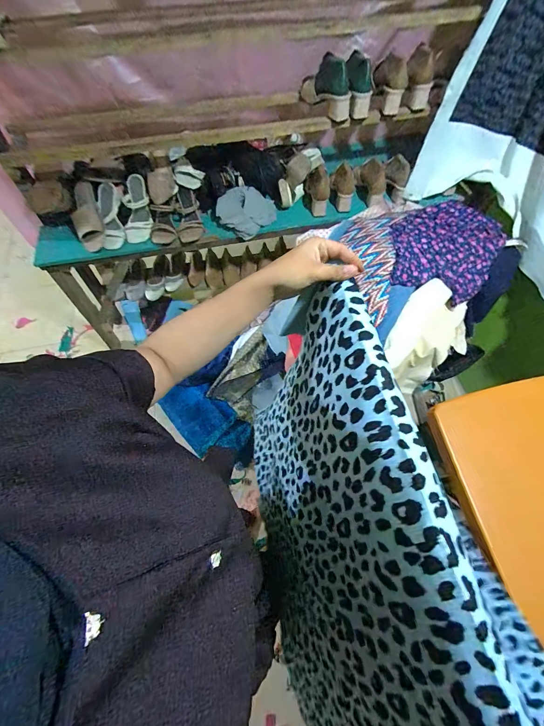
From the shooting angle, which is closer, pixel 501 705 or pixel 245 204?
pixel 501 705

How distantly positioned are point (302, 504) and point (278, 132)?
1.069 metres

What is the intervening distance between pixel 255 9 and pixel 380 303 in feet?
2.688

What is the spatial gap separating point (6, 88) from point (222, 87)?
58.7 centimetres

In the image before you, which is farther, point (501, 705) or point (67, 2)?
point (67, 2)

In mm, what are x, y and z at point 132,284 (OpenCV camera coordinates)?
(-602, -338, 1311)

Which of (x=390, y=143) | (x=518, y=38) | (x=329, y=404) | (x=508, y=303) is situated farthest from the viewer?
(x=390, y=143)

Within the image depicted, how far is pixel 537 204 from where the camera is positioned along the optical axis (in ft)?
3.061

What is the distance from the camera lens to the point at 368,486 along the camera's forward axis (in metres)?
0.307

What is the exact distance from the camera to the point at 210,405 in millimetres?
1313

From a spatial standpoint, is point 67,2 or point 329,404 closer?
point 329,404

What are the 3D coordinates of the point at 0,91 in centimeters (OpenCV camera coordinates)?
(-71.6, -71.6, 80.2)

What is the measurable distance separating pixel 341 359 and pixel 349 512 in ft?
0.560

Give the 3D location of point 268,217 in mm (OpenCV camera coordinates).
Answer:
(-12, -507, 1065)

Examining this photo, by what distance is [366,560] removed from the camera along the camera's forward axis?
319mm

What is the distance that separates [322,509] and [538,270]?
41.74 inches

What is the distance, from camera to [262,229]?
1.059 m

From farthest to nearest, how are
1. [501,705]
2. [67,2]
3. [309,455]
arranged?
[67,2] > [309,455] > [501,705]

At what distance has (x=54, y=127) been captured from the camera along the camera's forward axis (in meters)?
0.900

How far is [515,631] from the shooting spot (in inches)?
20.59

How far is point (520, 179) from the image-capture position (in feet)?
3.189

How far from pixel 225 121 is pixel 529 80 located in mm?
907

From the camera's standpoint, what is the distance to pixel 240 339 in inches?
47.78
